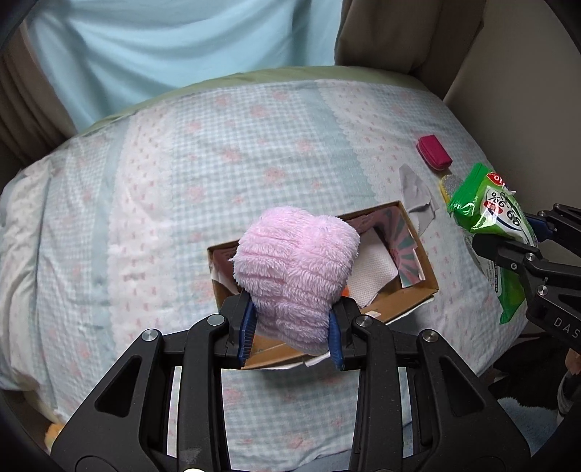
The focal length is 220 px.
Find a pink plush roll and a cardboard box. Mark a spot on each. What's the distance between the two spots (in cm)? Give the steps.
Pink plush roll: at (293, 259), depth: about 8.8 cm
Cardboard box: at (394, 300), depth: about 32.3 cm
Difference in the image plane: about 20.2 cm
Depth difference = 32.3 - 8.8 = 23.5 cm
Straight-line distance = sqrt(difference in the image plane^2 + depth difference^2) = sqrt(20.2^2 + 23.5^2) = 31.0 cm
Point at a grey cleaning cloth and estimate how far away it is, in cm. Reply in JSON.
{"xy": [420, 205], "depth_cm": 45.0}
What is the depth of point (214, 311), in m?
0.347
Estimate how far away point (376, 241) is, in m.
0.393
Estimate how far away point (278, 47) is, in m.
0.727
